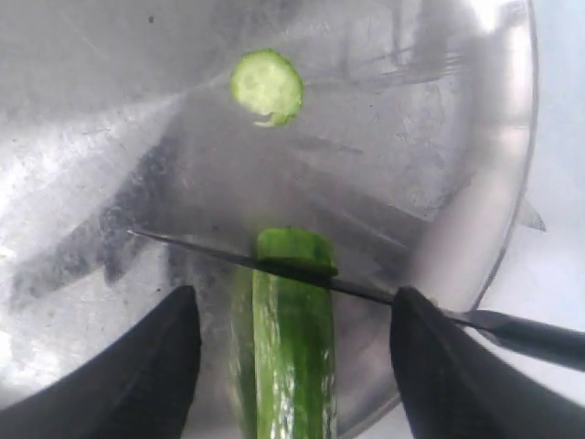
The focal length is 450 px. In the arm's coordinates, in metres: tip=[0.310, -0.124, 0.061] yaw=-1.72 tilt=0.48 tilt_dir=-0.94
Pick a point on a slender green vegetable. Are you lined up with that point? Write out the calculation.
Slender green vegetable: pixel (292, 347)
Where the gripper would land: (295, 317)
Gap right in the picture ≈ -0.002 m
Gap up in the picture ≈ -0.007 m
Picture right, in the arm's axes = (cos(yaw), sin(yaw)) = (cos(-1.72), sin(-1.72)) = (-0.149, -0.989)
Picture up, in the arm's axes = (-sin(yaw), cos(yaw)) = (0.989, -0.149)
Move = gap right · picture right + gap up · picture up = -0.002 · (-0.149, -0.989) + (-0.007) · (0.989, -0.149) = (-0.007, 0.003) m
Goal = tip + move = (0.310, -0.124) + (-0.007, 0.003) = (0.303, -0.121) m
Length of the move = √((-0.007)² + 0.003²) = 0.008 m
Lined up (within 0.02 m)? 0.008 < 0.02, so yes
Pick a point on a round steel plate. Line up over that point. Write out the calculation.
Round steel plate: pixel (456, 137)
Where the gripper would land: (295, 317)
Gap right in the picture ≈ 0.081 m
Gap up in the picture ≈ 0.055 m
Picture right, in the arm's axes = (cos(yaw), sin(yaw)) = (cos(-1.72), sin(-1.72)) = (-0.149, -0.989)
Picture up, in the arm's axes = (-sin(yaw), cos(yaw)) = (0.989, -0.149)
Move = gap right · picture right + gap up · picture up = 0.081 · (-0.149, -0.989) + 0.055 · (0.989, -0.149) = (0.042, -0.088) m
Goal = tip + move = (0.310, -0.124) + (0.042, -0.088) = (0.352, -0.212) m
Length of the move = √(0.042² + (-0.088)²) = 0.098 m
Lined up to begin with (within 0.02 m)? 0.098 ≥ 0.02, so no
